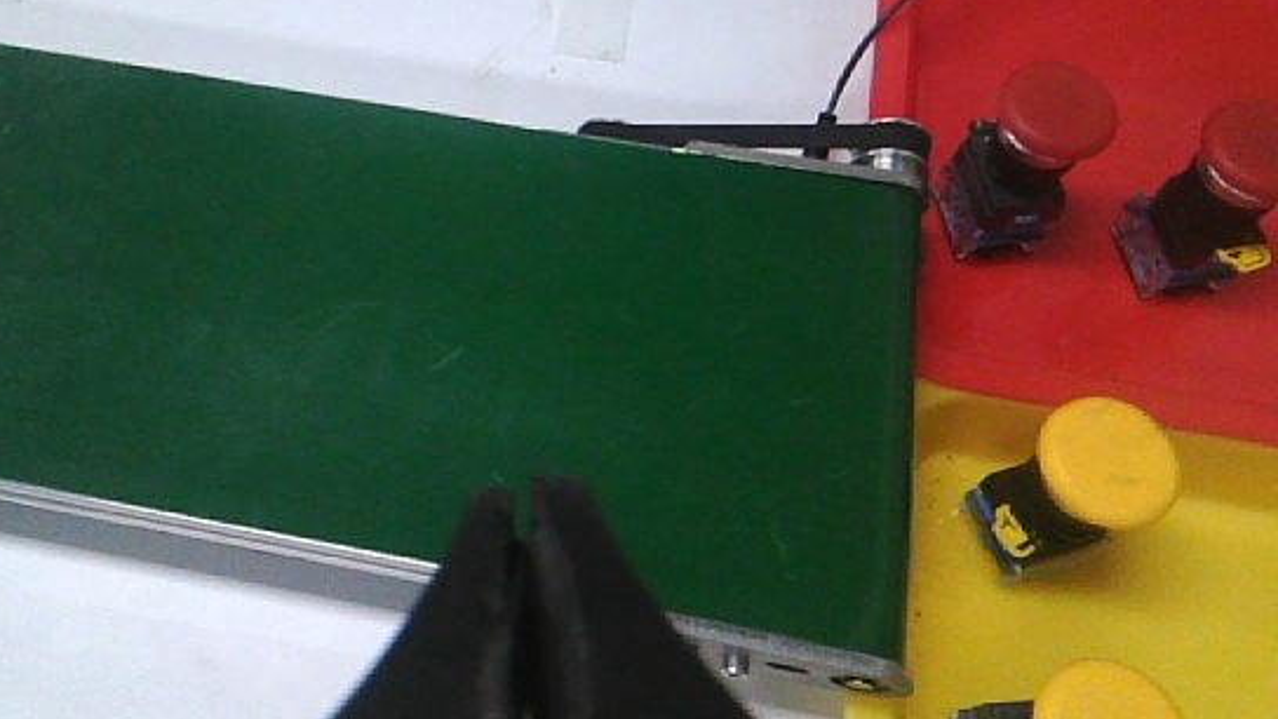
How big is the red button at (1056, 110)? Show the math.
Physical size ~ 3.6 cm
Opposite edges: (1003, 134), (1104, 90)
Size in the image = sqrt((1104 - 1003)**2 + (134 - 90)**2) = 110 px
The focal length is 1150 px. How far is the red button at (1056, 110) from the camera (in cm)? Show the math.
Depth = focal length * physical size / size in the image = 1150 * 3.6 / 110 = 37.6 cm
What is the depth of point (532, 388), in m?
0.337
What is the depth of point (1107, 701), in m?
0.288
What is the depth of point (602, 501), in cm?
32.1
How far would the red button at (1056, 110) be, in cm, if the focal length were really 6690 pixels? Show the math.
Depth = focal length * physical size / size in the image = 6690 * 3.6 / 110 = 218.9 cm
